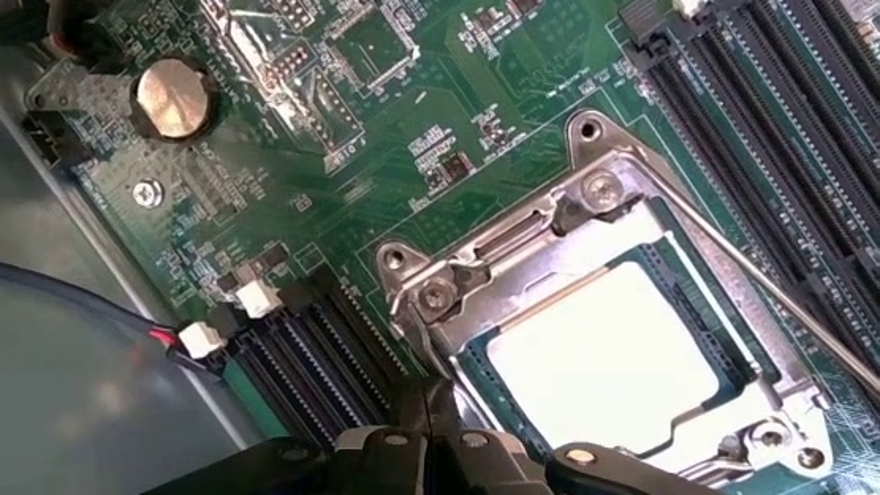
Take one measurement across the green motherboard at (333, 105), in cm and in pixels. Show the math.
Actual size ~ 20.4 cm
Endpoints: (29, 105), (868, 105)
Size in the image = 868 - 29 = 839 px
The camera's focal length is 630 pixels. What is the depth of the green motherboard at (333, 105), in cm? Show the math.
Depth = focal length * actual size / size in the image = 630 * 20.4 / 839 = 15.3 cm
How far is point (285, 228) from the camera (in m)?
0.16
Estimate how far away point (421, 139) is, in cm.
15.2
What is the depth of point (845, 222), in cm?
13.2
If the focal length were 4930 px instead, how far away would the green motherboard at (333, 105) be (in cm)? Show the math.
Depth = focal length * actual size / size in the image = 4930 * 20.4 / 839 = 119.9 cm
